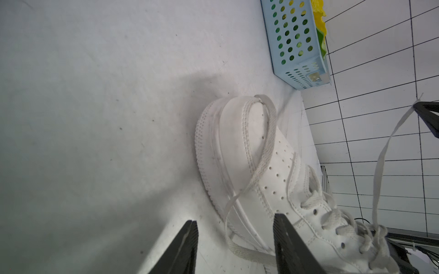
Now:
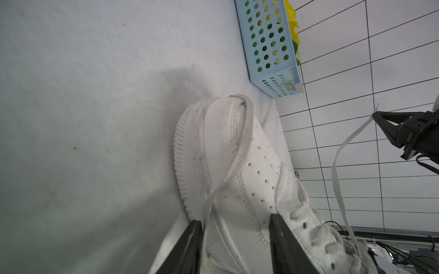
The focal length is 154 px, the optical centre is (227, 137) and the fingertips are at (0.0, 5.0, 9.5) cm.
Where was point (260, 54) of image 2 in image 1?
[285, 47]
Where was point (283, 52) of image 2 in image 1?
[307, 43]
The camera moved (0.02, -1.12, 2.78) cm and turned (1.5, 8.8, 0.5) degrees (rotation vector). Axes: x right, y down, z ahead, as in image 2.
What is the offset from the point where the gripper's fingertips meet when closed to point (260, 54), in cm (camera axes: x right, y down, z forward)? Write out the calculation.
Match in image 1: (285, 47)
Lens distortion: small
Without the rotation = (285, 47) rotated by (-1.5, -8.8, -0.5) degrees = (258, 56)
Parallax in x = 258 - 260 = -2 px, too small to triangulate
Depth ≈ 26.8 cm
Right of the camera ≈ 5.9 cm
Down from the camera ≈ -13.5 cm
Offset = (right, down, depth) - fingertips = (5.9, -13.5, 26.8) - (0.0, 5.0, 9.5) = (5.9, -18.5, 17.3) cm
Between the fingers? no
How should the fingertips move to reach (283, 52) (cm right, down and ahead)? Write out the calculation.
Match in image 1: (307, 43)
Lens distortion: small
Without the rotation = (307, 43) rotated by (-1.5, -8.8, -0.5) degrees = (277, 54)
Parallax in x = 277 - 283 = -6 px, too small to triangulate
Depth ≈ 24.9 cm
Right of the camera ≈ 9.1 cm
Down from the camera ≈ -13.0 cm
Offset = (right, down, depth) - fingertips = (9.1, -13.0, 24.9) - (0.0, 5.0, 9.5) = (9.1, -18.0, 15.4) cm
Between the fingers? no
